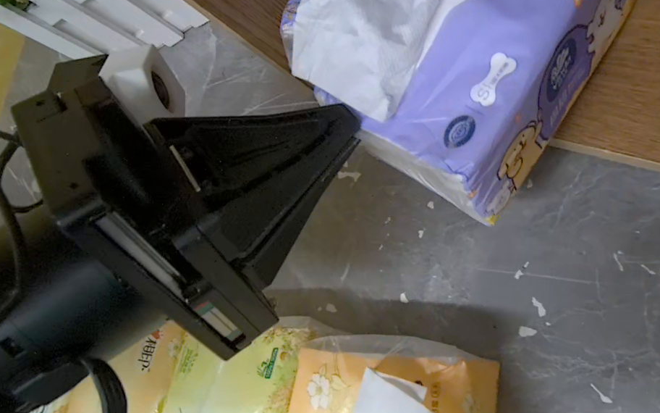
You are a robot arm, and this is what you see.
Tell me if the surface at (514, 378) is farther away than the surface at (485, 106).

yes

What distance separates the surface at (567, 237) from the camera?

23.7 cm

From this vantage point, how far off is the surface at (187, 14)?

50.5 cm

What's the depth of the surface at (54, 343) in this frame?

19.7 cm

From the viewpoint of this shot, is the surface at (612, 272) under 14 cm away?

no

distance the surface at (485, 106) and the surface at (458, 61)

2.3 cm

